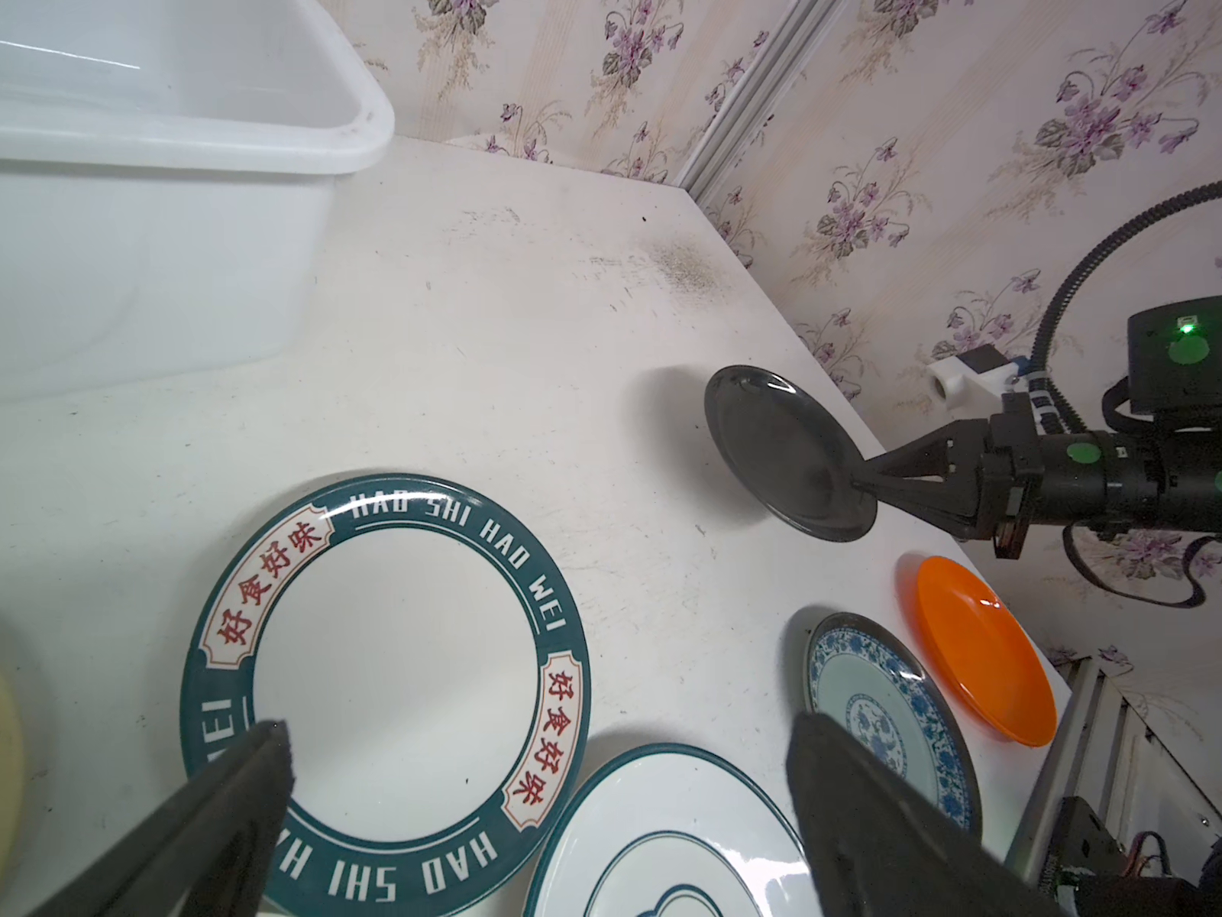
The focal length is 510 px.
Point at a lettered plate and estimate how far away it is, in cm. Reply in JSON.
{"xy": [389, 628], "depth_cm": 24.8}
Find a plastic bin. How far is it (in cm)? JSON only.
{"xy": [83, 163], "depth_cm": 15.7}
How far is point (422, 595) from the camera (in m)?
0.263
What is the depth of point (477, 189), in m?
0.499
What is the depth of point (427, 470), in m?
0.310
